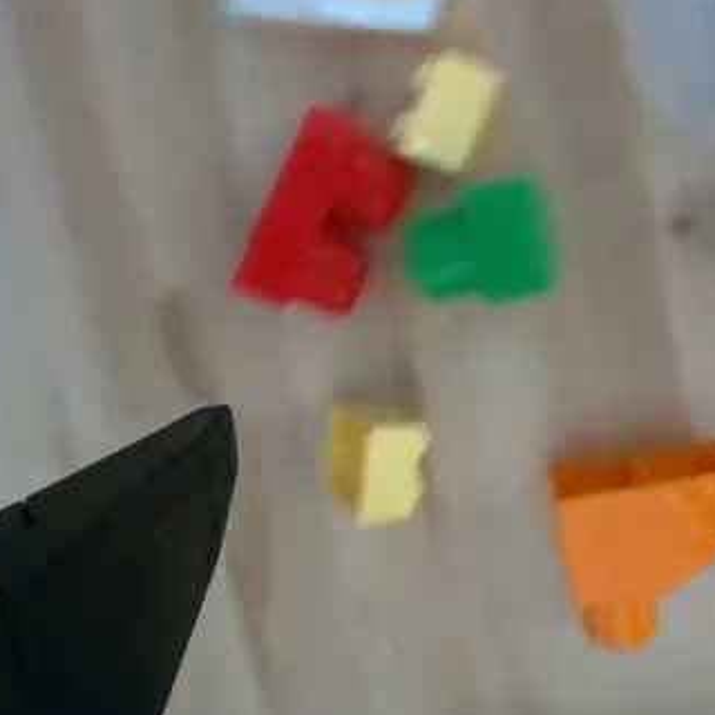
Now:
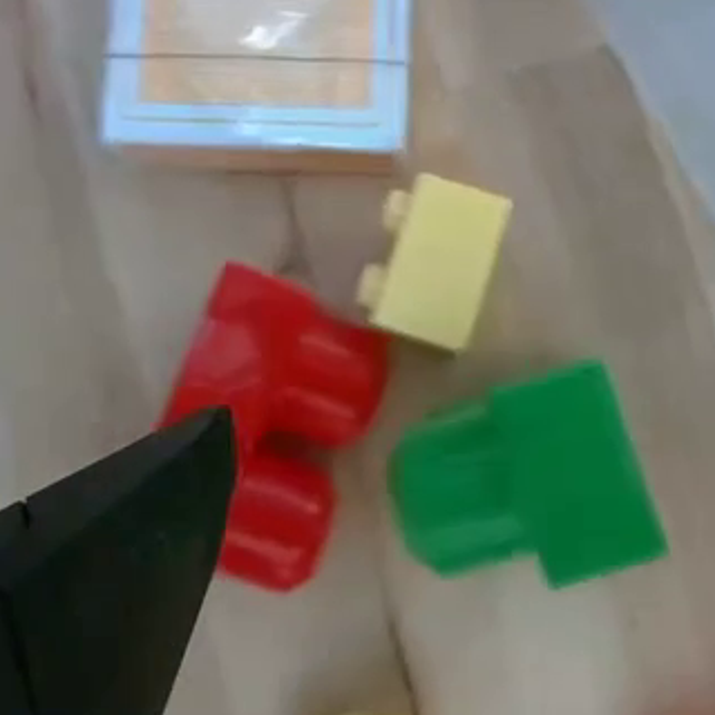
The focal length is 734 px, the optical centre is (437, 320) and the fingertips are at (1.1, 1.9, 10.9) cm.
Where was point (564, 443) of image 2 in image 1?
[500, 221]
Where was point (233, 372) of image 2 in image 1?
[311, 177]
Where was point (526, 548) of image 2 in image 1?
[477, 285]
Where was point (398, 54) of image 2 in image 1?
out of view
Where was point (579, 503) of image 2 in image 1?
[503, 251]
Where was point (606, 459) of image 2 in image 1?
[523, 230]
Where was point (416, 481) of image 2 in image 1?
[417, 248]
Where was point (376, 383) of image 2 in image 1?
[402, 189]
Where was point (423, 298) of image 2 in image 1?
[434, 140]
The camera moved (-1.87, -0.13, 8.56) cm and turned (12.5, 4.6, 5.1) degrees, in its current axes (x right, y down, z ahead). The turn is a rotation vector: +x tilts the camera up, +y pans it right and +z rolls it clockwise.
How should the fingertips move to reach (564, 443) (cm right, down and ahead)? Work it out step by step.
Same point in image 1: (500, 221)
Lens distortion: small
Corrected for the turn = (500, 221) rotated by (-12.5, -4.6, -5.1) degrees = (439, 379)
Parallax in x = 439 - 564 = -125 px
Pixels from centre = 439 - 437 = 2 px
Depth = (focal length * move right - pixels from centre * move ahead) / parallax = (734 * (-1.87) - 2 * 8.56) / (-125) = (-1372.58 - 17.12) / (-125) = -1389.7 / (-125) = 11.1 cm
Right of the camera = (x - centre x) * depth / focal length = (564 - 437) * 11.1 / 734 = 1.9 cm
Down from the camera = (y - centre y) * depth / focal length = (443 - 320) * 11.1 / 734 = 1.9 cm
From the fingertips = (right, down, depth) - fingertips = (1.9, 1.9, 11.1) - (1.1, 1.9, 10.9) = (0.8, 0.0, 0.2) cm
Is that point where the fingertips would close? yes
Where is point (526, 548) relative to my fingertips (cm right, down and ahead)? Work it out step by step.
Same point in image 1: (477, 285)
Lens distortion: small
Corrected for the turn = (477, 285) rotated by (-12.5, -4.6, -5.1) degrees = (422, 445)
Parallax in x = 422 - 526 = -104 px
Pixels from centre = 422 - 437 = -15 px
Depth = (focal length * move right - pixels from centre * move ahead) / parallax = (734 * (-1.87) - (-15) * 8.56) / (-104) = (-1372.58 - (-128.4)) / (-104) = -1244.18 / (-104) = 12.0 cm
Right of the camera = (x - centre x) * depth / focal length = (526 - 437) * 12.0 / 734 = 1.5 cm
Down from the camera = (y - centre y) * depth / focal length = (548 - 320) * 12.0 / 734 = 3.7 cm
From the fingertips = (right, down, depth) - fingertips = (1.5, 3.7, 12.0) - (1.1, 1.9, 10.9) = (0.4, 1.8, 1.1) cm
Is that point where the fingertips would close? no
